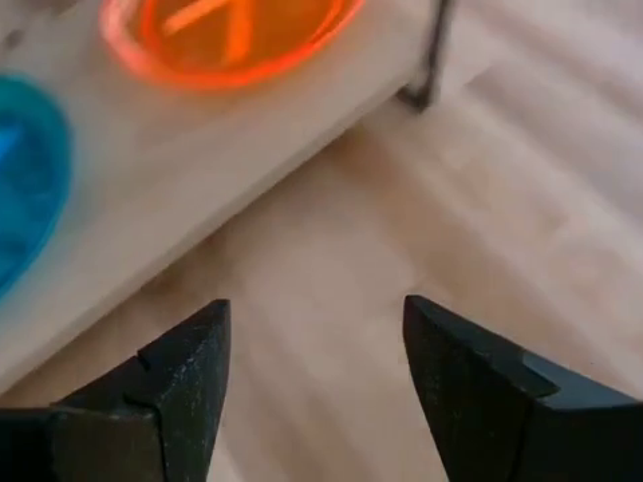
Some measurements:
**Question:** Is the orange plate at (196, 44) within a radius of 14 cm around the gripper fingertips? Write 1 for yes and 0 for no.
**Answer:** 0

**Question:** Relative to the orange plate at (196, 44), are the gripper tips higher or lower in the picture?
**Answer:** lower

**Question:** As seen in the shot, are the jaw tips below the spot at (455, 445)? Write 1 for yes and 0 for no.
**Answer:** 0

